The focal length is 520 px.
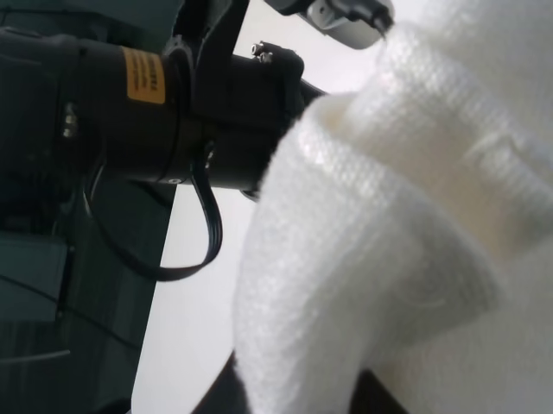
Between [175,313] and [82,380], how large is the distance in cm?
220.5

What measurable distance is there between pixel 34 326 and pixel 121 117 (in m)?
2.710

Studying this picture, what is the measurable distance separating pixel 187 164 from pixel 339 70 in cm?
20.9

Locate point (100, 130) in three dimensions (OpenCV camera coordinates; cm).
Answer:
(-6.2, -2.7, 18.4)

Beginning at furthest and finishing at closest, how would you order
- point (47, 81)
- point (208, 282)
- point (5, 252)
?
point (5, 252) → point (208, 282) → point (47, 81)

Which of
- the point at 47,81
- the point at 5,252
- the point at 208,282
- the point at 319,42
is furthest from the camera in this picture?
the point at 5,252

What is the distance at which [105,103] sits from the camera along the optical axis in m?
0.184

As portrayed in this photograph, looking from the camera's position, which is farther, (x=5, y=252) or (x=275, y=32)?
(x=5, y=252)

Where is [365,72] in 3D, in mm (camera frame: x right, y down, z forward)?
(60, -93, 360)

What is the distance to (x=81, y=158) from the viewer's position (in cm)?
18.4

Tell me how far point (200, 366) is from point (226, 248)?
12.3 centimetres

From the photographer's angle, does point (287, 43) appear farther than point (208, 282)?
No

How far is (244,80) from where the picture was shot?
206mm

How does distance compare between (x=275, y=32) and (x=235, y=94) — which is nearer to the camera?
(x=235, y=94)

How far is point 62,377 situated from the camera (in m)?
2.507

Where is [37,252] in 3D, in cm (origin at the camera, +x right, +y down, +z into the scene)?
(-118.5, 21.5, 261.5)

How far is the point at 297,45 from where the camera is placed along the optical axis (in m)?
0.424

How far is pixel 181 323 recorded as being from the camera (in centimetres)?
55.6

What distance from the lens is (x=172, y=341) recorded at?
1.880 ft

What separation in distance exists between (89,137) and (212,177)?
0.052m

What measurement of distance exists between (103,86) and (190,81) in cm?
3.1

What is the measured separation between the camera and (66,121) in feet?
0.581

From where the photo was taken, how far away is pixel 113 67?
18.8 cm
